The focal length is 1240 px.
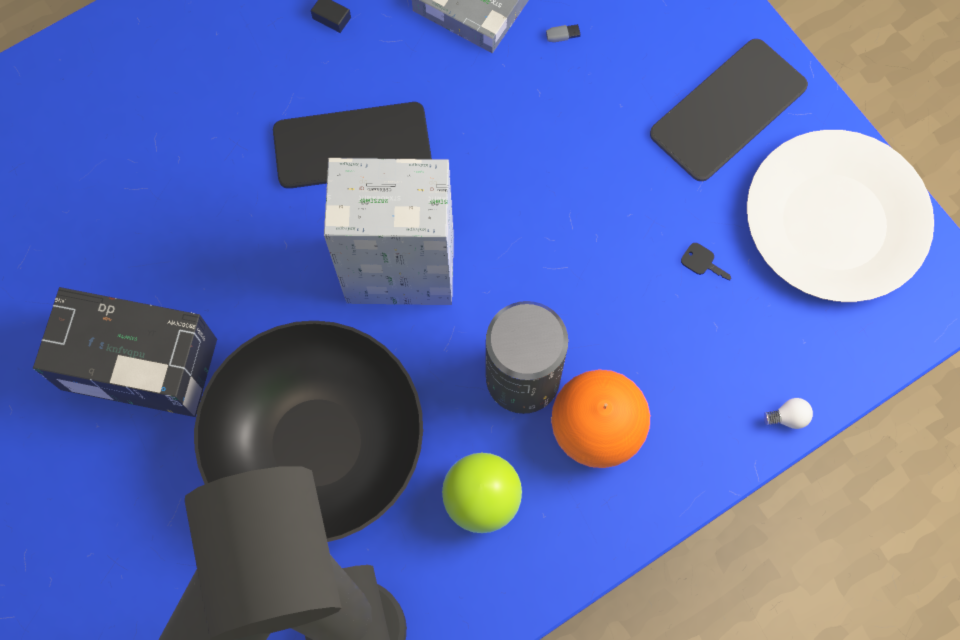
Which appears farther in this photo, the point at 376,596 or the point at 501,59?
the point at 501,59

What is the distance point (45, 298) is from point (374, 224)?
0.356m

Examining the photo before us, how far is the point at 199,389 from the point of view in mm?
1090

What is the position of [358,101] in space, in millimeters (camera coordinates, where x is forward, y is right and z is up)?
(1190, -116, 209)

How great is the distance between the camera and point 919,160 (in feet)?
6.304

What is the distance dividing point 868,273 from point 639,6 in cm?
34.4

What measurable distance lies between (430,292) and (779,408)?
320 millimetres

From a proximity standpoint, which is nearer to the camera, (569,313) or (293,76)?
(569,313)

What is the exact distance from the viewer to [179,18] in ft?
3.998

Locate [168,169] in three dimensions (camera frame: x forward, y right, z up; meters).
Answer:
(1.169, -0.293, 0.142)

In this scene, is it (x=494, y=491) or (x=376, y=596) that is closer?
(x=376, y=596)

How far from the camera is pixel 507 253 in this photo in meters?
1.141

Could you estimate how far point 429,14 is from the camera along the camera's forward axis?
47.48 inches

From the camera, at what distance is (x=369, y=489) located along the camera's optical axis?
3.484 feet

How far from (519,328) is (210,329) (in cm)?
28.5

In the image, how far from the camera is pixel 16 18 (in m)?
2.006

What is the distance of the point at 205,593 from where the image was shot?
54.5 cm
